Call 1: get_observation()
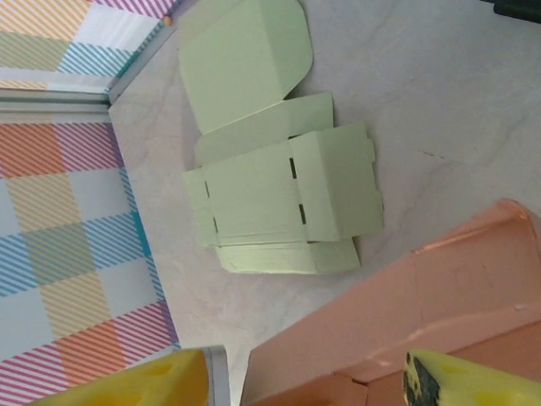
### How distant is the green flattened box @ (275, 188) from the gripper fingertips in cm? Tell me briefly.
Approximately 29.7 centimeters.

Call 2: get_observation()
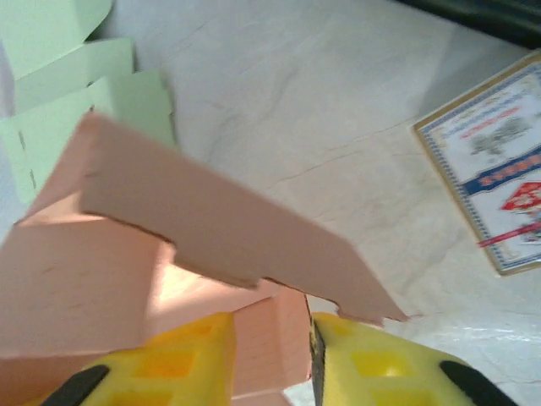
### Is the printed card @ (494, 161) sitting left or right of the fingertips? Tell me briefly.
Pretty sure it's right.

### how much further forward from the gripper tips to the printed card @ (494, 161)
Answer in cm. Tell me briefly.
Roughly 7.9 centimeters ahead of the tips.

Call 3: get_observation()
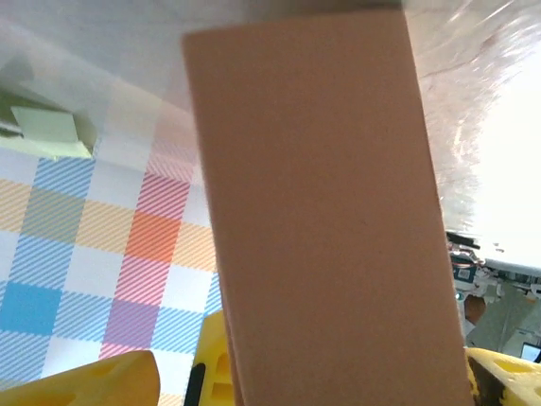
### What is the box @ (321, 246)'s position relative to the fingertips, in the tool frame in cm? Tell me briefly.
Should be 0.3 centimeters right, 4.0 centimeters up and 0.9 centimeters back.

